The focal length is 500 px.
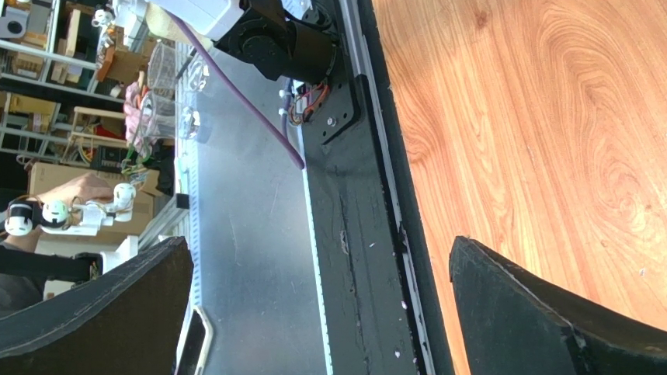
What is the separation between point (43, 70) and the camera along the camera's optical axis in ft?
12.959

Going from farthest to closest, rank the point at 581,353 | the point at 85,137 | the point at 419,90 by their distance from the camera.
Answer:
the point at 85,137 → the point at 419,90 → the point at 581,353

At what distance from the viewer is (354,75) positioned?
0.556m

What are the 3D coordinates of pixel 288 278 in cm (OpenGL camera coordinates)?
(-5.6, -11.2, -61.8)

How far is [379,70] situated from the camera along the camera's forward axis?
53.6 cm

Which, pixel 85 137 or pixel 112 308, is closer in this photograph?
pixel 112 308

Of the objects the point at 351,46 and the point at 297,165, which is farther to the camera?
the point at 297,165

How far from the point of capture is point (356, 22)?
582 millimetres

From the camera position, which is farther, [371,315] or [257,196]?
[257,196]

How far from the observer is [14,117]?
13.152 ft

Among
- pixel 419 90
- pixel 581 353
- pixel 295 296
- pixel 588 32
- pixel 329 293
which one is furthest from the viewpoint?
pixel 295 296

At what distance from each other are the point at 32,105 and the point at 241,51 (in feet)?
14.072

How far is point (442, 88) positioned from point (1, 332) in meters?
0.422

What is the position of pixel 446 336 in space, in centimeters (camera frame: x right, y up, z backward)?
(9.3, -12.3, -41.5)

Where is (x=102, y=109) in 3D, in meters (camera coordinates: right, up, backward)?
(-1.934, 0.658, -4.134)

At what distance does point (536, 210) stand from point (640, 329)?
0.966 feet

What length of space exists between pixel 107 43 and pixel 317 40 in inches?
151.91

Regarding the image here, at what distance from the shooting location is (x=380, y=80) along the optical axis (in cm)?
53.4

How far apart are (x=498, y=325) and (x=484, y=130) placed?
32.3 centimetres

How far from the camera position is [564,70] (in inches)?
14.16

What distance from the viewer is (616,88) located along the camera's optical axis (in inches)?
12.87

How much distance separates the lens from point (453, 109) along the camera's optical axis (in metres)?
0.442

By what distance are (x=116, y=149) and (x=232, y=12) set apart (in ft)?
13.468
